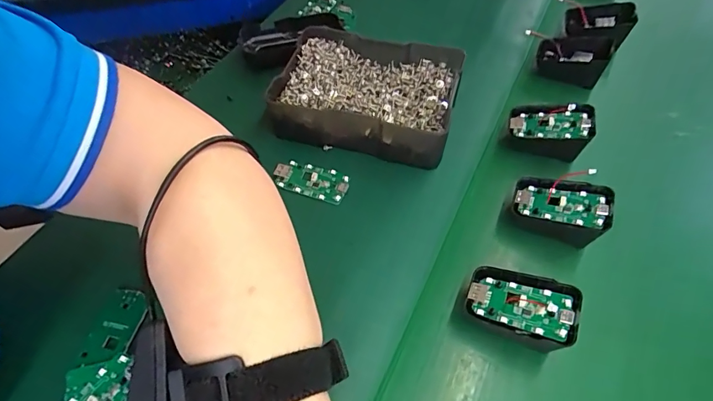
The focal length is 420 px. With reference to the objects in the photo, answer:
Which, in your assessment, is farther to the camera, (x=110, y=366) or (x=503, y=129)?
(x=503, y=129)

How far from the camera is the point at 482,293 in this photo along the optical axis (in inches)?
11.46

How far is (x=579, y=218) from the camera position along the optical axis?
31.6 centimetres

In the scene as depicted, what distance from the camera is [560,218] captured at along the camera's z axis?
32.2cm

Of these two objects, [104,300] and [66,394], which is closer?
[66,394]

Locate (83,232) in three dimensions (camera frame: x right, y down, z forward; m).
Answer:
(-0.197, 0.023, 0.302)

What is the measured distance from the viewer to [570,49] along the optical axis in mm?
451

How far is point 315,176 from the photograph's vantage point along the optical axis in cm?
36.1

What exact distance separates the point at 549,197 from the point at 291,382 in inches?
9.90

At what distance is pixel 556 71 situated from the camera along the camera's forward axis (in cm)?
44.3

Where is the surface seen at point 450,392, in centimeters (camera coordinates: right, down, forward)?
(6.2, 12.7, 27.7)

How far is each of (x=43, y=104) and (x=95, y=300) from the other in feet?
0.504

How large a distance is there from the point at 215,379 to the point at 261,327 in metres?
0.027

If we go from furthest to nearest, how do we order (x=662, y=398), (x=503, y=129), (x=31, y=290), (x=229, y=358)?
1. (x=662, y=398)
2. (x=503, y=129)
3. (x=31, y=290)
4. (x=229, y=358)

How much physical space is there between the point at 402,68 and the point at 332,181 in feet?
0.453

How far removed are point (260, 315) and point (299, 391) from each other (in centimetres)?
3.7

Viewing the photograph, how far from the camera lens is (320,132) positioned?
0.372 m

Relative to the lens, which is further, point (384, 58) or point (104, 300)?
point (384, 58)

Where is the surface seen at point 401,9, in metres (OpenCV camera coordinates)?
(0.076, -0.325, 0.715)

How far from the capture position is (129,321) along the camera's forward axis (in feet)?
0.954

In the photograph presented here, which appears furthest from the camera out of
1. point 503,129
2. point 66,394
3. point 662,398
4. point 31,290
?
point 662,398

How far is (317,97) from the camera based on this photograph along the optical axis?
385 mm

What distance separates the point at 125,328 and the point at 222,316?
146mm
